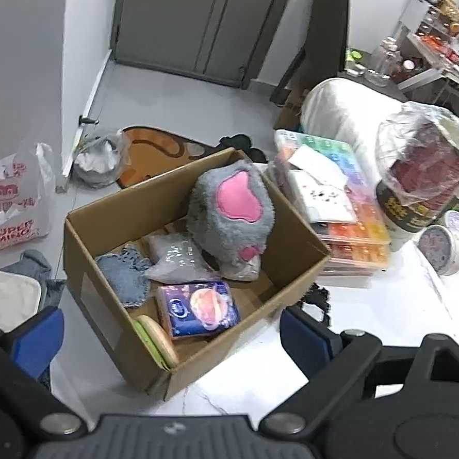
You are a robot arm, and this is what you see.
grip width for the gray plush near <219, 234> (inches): 3.4
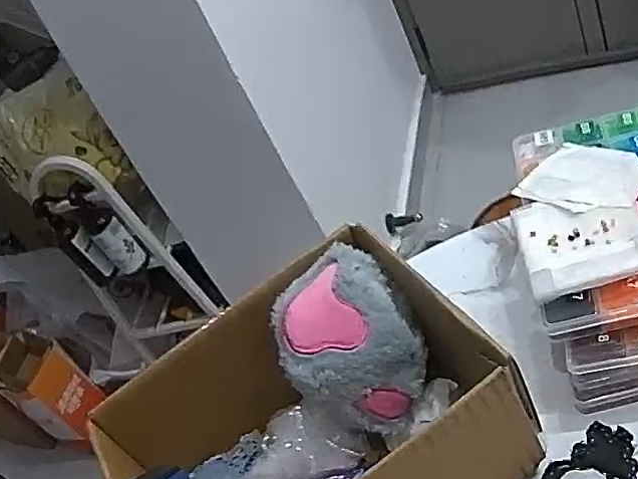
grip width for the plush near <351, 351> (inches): 2.8
